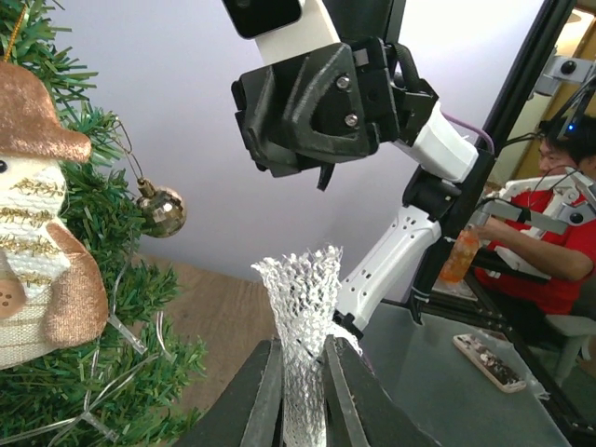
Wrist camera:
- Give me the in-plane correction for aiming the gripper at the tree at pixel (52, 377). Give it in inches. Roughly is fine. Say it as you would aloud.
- five inches to the left; three inches down
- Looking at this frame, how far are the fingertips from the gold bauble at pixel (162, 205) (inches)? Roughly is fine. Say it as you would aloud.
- eight inches
